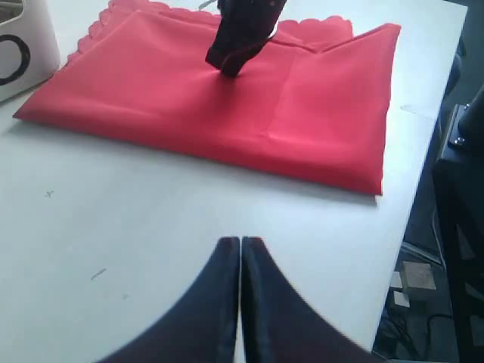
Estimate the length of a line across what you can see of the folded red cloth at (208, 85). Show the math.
True span ≈ 40.0 cm
Opposite edges: (65, 65), (387, 110)
Span in the image = √((387 - 65)² + (110 - 65)²) = 325 px
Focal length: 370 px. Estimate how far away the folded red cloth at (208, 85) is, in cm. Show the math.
Depth = focal length × true span / span in the image = 370 × 40.0 / 325 = 45.5 cm
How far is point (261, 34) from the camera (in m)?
0.399
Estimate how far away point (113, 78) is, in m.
0.465
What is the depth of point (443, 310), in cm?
111.2
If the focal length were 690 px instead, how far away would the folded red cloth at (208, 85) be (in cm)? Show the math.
Depth = focal length × true span / span in the image = 690 × 40.0 / 325 = 84.9 cm
